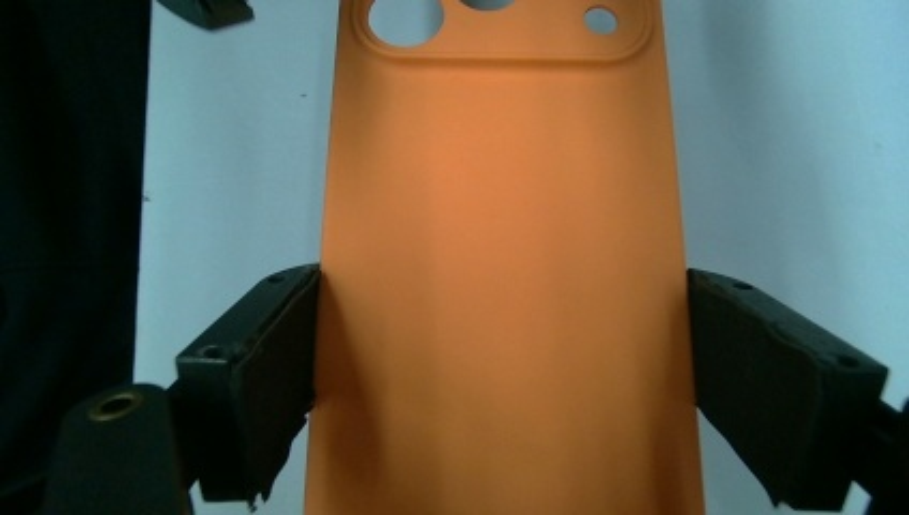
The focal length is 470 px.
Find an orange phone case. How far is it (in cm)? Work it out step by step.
Position in the image: (507, 387)
Edges: (322, 257), (682, 257)
Apparent size = 682 - 322 = 360 px
Real size: about 6.4 cm
Depth = focal length * real size / apparent size = 470 * 6.4 / 360 = 8.4 cm
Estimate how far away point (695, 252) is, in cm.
15.5
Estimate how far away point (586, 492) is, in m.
0.074
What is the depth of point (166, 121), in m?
0.175
